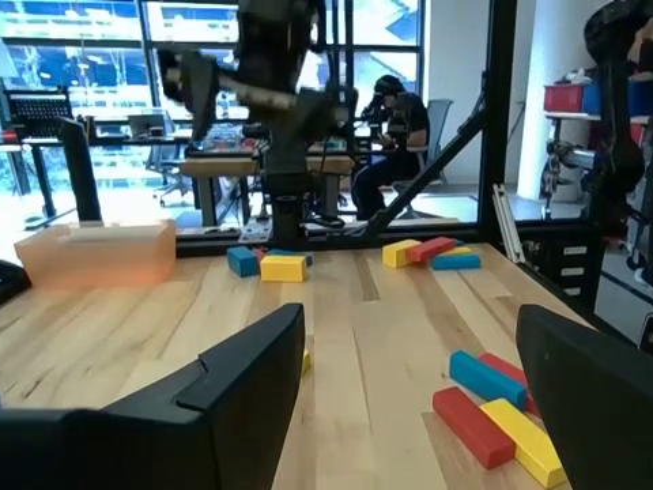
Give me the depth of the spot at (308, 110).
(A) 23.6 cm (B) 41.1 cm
(B) 41.1 cm
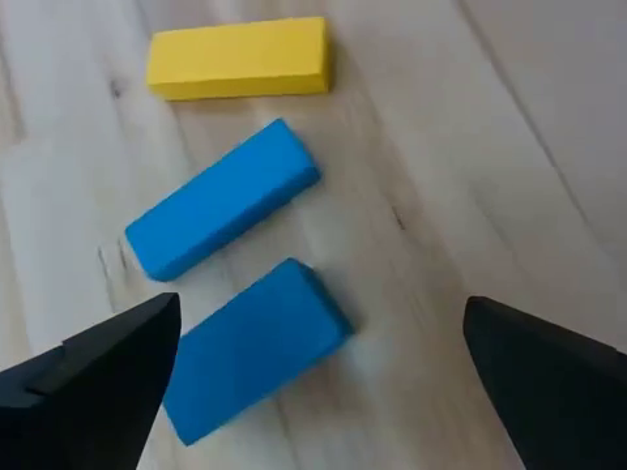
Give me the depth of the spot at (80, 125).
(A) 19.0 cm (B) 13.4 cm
(A) 19.0 cm
